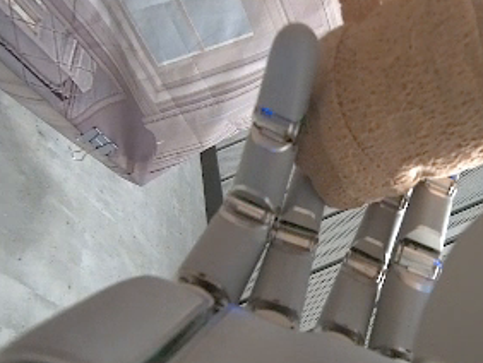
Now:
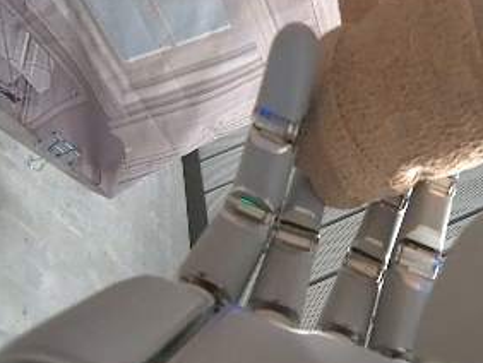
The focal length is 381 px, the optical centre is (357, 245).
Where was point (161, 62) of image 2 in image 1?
[191, 65]
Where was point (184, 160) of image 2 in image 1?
[203, 153]
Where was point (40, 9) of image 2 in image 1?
[86, 19]
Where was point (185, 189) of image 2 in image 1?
[203, 178]
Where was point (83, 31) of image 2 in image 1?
[122, 38]
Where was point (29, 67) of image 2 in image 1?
[76, 70]
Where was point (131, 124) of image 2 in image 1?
[162, 119]
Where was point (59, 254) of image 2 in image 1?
[95, 236]
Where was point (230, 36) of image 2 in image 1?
[252, 42]
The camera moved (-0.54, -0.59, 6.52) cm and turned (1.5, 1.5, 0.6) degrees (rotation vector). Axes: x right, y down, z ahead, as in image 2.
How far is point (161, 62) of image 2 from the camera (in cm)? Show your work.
Same point in image 1: (191, 65)
Lens distortion: small, but non-square pixels can throw off triangulation
Estimated depth ≈ 55.0 cm
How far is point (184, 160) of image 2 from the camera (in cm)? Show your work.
Same point in image 1: (203, 153)
Lens distortion: small, but non-square pixels can throw off triangulation
Estimated depth ≈ 170.3 cm
